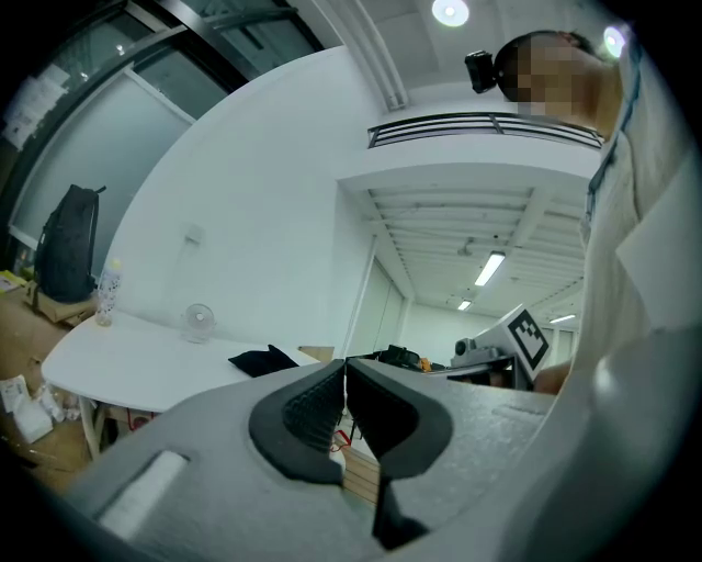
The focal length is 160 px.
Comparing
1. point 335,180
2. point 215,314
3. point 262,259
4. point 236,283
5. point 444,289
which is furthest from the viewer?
point 444,289

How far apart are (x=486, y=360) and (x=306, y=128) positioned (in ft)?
6.057

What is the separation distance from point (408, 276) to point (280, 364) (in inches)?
161.95

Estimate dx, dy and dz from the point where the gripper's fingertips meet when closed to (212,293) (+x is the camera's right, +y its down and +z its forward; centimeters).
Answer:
(-78.9, 3.8, 68.6)

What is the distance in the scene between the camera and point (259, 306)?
1.075 metres

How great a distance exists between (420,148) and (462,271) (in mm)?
2791

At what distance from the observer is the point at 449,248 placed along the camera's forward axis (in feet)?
8.572

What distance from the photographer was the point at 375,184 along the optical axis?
5.269 ft

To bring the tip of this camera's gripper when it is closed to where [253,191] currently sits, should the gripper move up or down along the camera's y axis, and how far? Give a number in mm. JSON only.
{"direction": "up", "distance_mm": 621}

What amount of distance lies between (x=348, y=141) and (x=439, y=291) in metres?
4.407

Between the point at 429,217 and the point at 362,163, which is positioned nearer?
the point at 362,163

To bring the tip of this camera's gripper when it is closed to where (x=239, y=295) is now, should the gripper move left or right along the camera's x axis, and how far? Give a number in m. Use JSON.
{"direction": "left", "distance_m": 0.698}

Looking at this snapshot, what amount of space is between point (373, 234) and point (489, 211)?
165.8 centimetres

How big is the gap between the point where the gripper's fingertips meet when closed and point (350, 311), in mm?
2127

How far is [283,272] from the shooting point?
123.5 cm

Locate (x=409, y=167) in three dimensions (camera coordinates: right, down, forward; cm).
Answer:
(55.3, -99.2, 127.7)

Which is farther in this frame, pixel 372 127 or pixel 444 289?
pixel 444 289

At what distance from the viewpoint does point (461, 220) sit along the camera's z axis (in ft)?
6.313

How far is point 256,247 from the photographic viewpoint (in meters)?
1.017

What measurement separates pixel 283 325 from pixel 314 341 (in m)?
0.469

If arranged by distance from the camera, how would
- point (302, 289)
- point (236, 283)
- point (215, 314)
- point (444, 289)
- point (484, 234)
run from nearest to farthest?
1. point (215, 314)
2. point (236, 283)
3. point (302, 289)
4. point (484, 234)
5. point (444, 289)

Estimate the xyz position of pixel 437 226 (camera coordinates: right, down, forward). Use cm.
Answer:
(131.8, -75.8, 222.5)

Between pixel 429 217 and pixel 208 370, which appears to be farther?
pixel 429 217

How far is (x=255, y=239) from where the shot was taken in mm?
1001

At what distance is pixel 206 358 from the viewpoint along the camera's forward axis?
0.513 meters

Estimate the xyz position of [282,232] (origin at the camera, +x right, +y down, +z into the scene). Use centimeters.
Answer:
(-49.4, -34.5, 118.0)

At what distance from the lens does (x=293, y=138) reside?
1.092 metres
